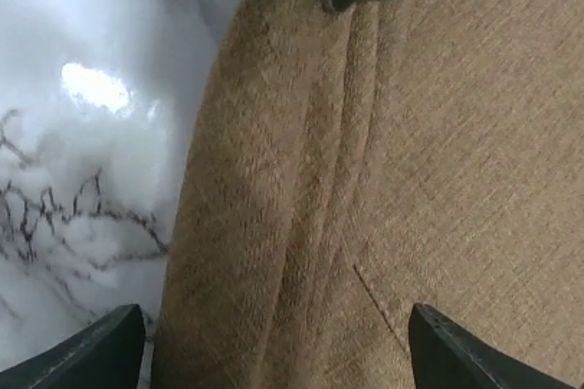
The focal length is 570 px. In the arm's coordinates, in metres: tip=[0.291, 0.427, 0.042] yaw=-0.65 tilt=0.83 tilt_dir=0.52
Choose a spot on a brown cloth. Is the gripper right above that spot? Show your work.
Brown cloth: pixel (496, 149)
Spot straight below the gripper: (274, 319)
Offset right in the image ≈ 0.091 m
Offset up in the image ≈ 0.045 m
Image right, in the arm's axes = (cos(yaw), sin(yaw)) = (cos(-0.65), sin(-0.65)) = (0.796, -0.605)
Image up, in the arm's axes = (-sin(yaw), cos(yaw)) = (0.605, 0.796)
Move = offset right * image right + offset up * image up = 0.091 * (0.796, -0.605) + 0.045 * (0.605, 0.796) = (0.100, -0.019) m
New position = tip + move = (0.291, 0.427) + (0.100, -0.019) = (0.391, 0.408) m
Distance to move = sqrt(0.100^2 + (-0.019)^2) = 0.102 m
Lined up (within 0.02 m)? 0.102 >= 0.02, so no
